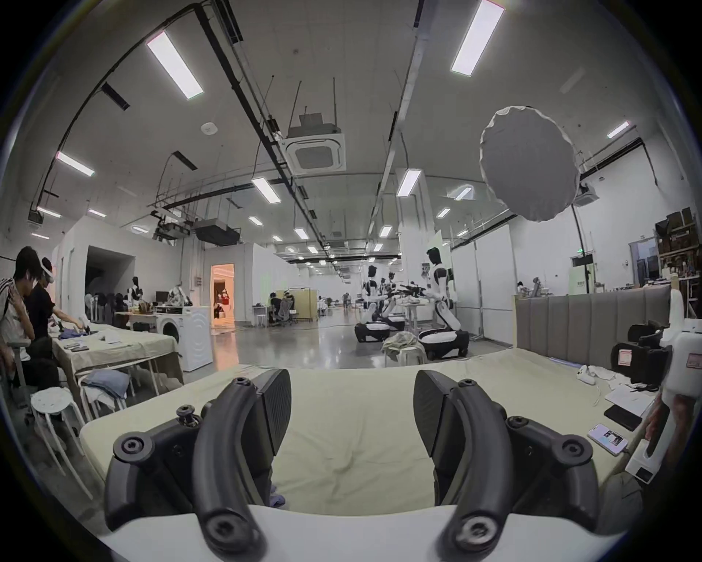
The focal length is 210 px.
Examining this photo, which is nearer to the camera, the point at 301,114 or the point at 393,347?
the point at 393,347

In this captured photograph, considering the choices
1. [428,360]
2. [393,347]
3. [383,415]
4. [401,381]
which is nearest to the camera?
[383,415]

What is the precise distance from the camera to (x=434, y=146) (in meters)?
4.865

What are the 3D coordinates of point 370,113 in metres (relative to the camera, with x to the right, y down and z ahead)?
(0.466, -4.032, 3.914)

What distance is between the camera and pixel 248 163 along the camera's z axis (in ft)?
16.355

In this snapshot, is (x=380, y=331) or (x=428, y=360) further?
(x=380, y=331)

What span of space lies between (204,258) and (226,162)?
3628mm

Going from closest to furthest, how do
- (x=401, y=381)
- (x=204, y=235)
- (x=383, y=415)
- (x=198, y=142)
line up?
(x=383, y=415) < (x=401, y=381) < (x=198, y=142) < (x=204, y=235)

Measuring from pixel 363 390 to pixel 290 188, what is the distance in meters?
4.927

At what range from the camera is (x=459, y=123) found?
3797mm

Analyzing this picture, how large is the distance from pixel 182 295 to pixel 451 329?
3.748 meters

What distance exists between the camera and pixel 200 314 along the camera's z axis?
7.473 ft

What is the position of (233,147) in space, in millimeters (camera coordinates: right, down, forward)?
(-3206, -3672, 4291)

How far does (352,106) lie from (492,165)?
4195mm

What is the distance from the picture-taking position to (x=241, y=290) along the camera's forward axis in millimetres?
6492

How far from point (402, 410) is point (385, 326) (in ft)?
11.468

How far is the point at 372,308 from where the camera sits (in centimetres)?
421.2

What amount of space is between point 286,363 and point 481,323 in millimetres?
3369

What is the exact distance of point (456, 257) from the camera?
410.3 cm

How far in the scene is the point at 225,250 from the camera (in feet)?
21.617

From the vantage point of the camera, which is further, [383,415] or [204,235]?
[204,235]

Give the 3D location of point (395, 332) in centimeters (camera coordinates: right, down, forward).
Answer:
(110.2, 126.5, 504.2)

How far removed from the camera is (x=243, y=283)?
6.520 m
